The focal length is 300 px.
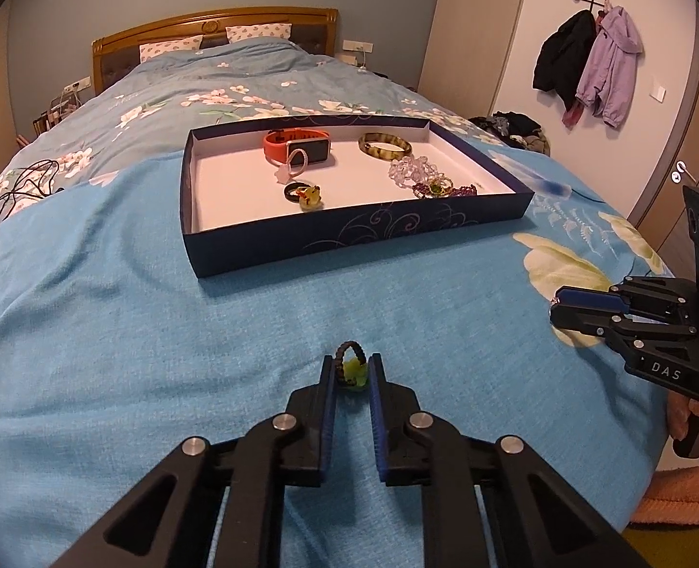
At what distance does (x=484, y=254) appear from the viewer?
0.692 feet

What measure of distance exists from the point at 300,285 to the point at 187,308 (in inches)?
2.57

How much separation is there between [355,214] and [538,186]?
319 mm

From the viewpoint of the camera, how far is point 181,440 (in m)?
0.10

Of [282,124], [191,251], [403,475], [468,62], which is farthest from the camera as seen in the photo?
[468,62]

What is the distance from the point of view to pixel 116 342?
120mm

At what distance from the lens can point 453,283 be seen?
184 mm

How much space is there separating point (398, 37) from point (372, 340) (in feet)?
8.90

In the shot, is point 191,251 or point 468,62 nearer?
point 191,251

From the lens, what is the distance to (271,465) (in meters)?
0.06

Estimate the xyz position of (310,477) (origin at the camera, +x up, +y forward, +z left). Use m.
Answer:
(-0.051, 0.066, 0.010)

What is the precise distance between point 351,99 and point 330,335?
939 mm

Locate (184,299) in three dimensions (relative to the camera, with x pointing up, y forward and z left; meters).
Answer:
(-0.008, 0.147, 0.091)

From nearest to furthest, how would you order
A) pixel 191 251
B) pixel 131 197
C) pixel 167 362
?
1. pixel 167 362
2. pixel 191 251
3. pixel 131 197

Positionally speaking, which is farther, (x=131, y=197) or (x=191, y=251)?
(x=131, y=197)

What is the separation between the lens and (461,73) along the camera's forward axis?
1.74m

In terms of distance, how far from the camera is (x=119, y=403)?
99 mm

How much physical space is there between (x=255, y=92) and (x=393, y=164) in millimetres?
709

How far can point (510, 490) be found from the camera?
0.05 meters

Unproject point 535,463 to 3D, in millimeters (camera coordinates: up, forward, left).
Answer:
(-45, 53, -46)

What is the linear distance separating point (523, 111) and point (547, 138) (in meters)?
0.25

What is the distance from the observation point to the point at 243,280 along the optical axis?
16.2 cm
